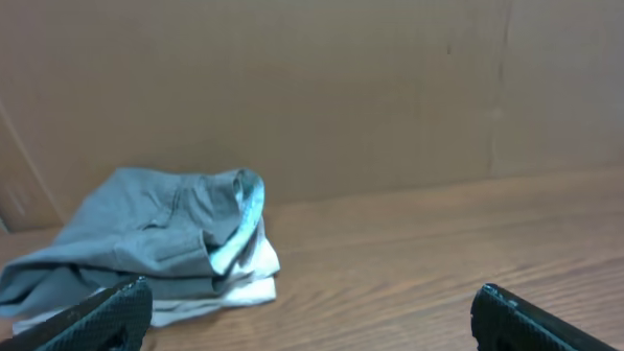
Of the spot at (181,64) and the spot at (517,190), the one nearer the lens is the spot at (181,64).
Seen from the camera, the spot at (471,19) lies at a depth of 533 millimeters.
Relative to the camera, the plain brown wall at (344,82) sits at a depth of 557 millimeters.
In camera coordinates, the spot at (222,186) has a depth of 479 millimeters.
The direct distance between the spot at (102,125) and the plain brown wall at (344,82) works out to 401 millimeters.
